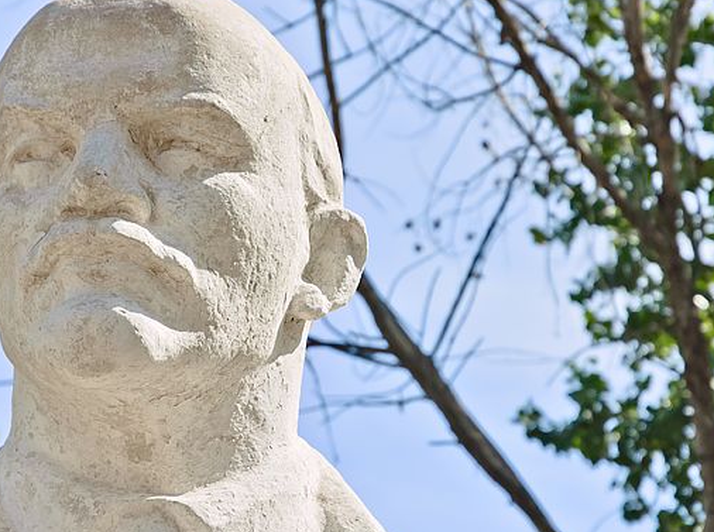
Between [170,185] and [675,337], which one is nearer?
[170,185]

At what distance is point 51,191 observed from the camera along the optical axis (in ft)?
22.1

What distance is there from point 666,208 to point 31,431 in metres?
8.24

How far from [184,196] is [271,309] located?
0.33 metres

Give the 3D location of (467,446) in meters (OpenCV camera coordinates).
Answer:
(0.42, 0.68, 15.03)

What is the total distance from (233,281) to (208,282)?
0.10m

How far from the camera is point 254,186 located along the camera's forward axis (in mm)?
6866

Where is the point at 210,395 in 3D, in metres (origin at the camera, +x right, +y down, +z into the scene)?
(-0.25, 0.22, 6.86)

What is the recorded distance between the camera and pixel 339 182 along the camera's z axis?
753 centimetres

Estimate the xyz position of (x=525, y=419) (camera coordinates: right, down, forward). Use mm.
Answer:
(696, 634, 16522)

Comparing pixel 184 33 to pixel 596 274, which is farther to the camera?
pixel 596 274

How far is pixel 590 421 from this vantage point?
16333 millimetres

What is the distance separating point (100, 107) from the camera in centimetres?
674

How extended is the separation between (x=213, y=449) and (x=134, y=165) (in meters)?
0.53

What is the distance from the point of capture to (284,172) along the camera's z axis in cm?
704

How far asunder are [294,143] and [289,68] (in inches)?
6.7

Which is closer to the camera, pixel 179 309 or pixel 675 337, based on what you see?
pixel 179 309

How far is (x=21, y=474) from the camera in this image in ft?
22.6

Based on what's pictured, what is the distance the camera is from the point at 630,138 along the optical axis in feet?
55.3

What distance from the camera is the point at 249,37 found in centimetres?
704

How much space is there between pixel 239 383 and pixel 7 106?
621mm
